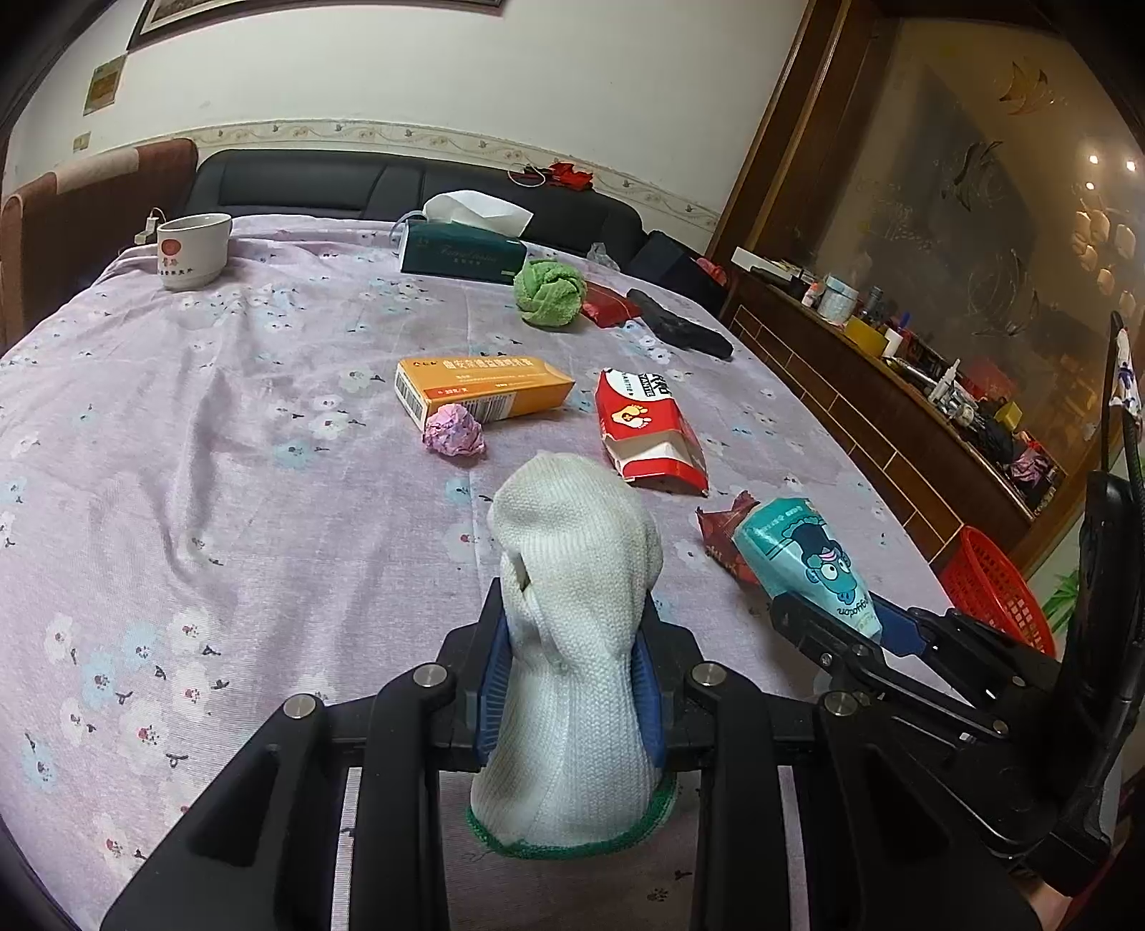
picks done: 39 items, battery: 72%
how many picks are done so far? 39 items
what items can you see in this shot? A mug, a tissue box, a green ball-shaped bundle, an orange box, a pink crumpled ball, a red and white carton, a teal packet, a dark elongated item and a white knit item in the gripper.
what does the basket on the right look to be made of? It looks like red plastic.
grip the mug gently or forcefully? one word Gently
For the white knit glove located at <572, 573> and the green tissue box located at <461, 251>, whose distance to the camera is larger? The green tissue box
